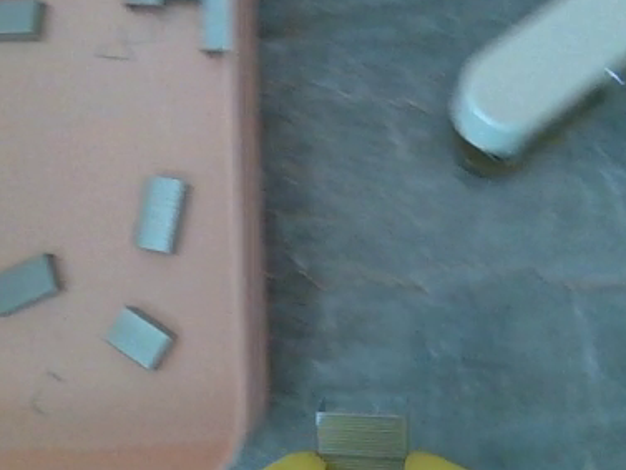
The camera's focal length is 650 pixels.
Input: Identify whichever of the spot at pixel (585, 25) and the spot at pixel (130, 454) lies farther from the camera. Answer in a sentence.
Output: That would be the spot at pixel (130, 454).
Input: depth from camera for the spot at pixel (522, 274)
Tell me briefly.
Output: Depth: 18.6 cm.
Input: How far does the spot at pixel (87, 362) lie from the point of view of this shot? Tell me briefly.
Output: 20.9 cm, roughly.
Input: is the spot at pixel (498, 213) closer than 40 cm to the camera
Return a boolean.
Output: True
Input: Say how far the spot at pixel (87, 362) is from the spot at pixel (522, 274). Tell me briefly.
Output: Looks like 13.7 cm.
Input: Can you tell how far the spot at pixel (570, 223) is from the camera? Tell me briefly.
Output: Depth: 18.5 cm.
